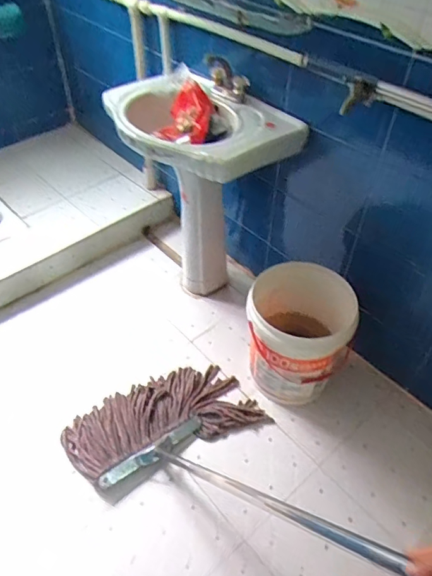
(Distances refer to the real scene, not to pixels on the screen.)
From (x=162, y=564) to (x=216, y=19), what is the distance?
61.02 inches

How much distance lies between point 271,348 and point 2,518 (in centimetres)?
89.9

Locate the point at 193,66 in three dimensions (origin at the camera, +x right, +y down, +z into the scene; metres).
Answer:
(-0.084, -0.834, 1.690)

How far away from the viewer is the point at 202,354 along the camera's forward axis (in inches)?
65.12

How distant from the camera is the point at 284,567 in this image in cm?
115.8

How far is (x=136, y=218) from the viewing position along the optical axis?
2097 millimetres

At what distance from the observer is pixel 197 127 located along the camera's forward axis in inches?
53.89

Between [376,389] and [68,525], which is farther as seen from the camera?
[376,389]

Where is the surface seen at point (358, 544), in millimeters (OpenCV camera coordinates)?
(180, 324, 569)

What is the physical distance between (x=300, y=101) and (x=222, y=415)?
0.973 meters

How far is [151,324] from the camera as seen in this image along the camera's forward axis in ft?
5.633

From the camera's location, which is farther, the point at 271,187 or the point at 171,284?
the point at 171,284

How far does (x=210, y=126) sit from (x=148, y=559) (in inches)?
48.12

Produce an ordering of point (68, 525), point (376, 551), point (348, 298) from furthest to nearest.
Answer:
point (348, 298) > point (68, 525) > point (376, 551)

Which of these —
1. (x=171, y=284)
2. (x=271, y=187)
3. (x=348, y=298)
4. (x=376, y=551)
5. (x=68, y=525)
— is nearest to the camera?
(x=376, y=551)

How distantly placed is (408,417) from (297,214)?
763 millimetres

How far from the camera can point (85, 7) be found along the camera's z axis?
224.4 cm

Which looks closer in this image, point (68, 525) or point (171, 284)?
point (68, 525)

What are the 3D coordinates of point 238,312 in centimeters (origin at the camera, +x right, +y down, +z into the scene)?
(8.9, 9.7, 179.4)

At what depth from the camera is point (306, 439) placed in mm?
1389

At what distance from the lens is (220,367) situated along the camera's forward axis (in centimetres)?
159.9

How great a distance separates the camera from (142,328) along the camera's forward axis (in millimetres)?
1702

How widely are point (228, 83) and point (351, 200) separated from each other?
54.4cm
